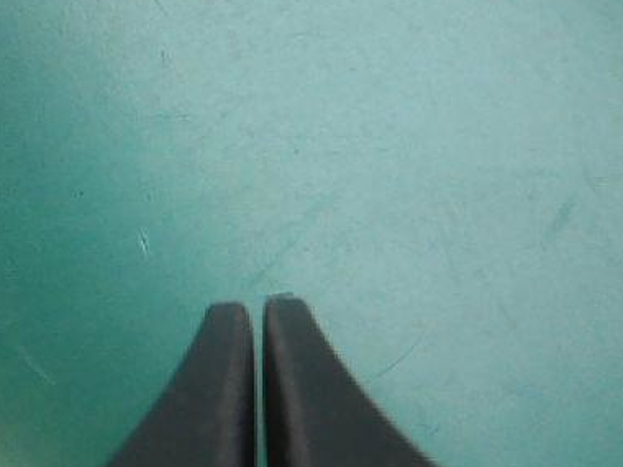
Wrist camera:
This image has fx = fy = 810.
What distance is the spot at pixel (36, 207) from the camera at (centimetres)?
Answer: It's 28.4 centimetres away.
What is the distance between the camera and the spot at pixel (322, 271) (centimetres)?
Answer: 28.1 centimetres.
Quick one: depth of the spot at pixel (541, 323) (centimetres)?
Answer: I'd say 27.9 centimetres.
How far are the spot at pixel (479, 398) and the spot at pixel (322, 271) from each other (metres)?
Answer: About 0.064 metres apart.
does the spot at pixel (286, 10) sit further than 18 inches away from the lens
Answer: nope
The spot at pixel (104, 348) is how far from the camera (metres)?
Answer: It's 0.276 metres away.
